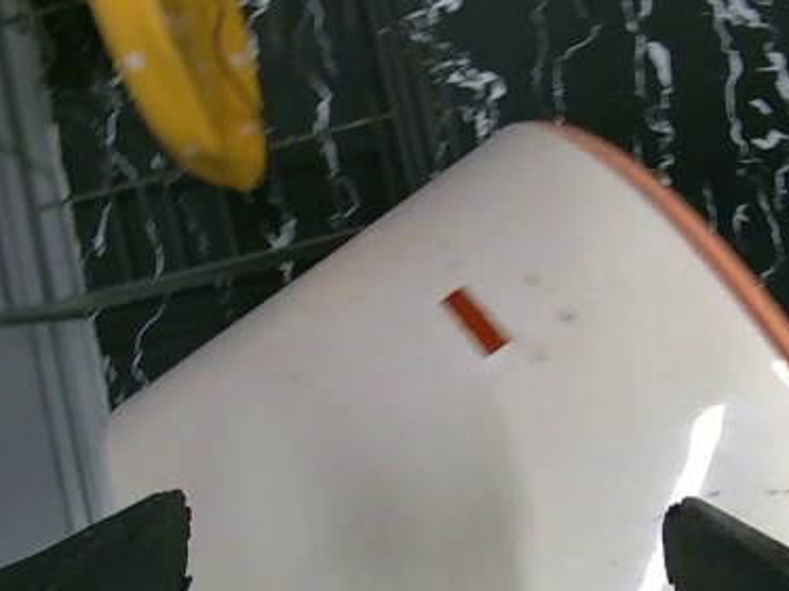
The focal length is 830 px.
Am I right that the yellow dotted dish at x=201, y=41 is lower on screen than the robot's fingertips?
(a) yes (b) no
b
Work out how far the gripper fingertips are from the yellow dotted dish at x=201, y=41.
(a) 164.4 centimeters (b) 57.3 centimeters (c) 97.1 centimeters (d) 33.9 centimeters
d
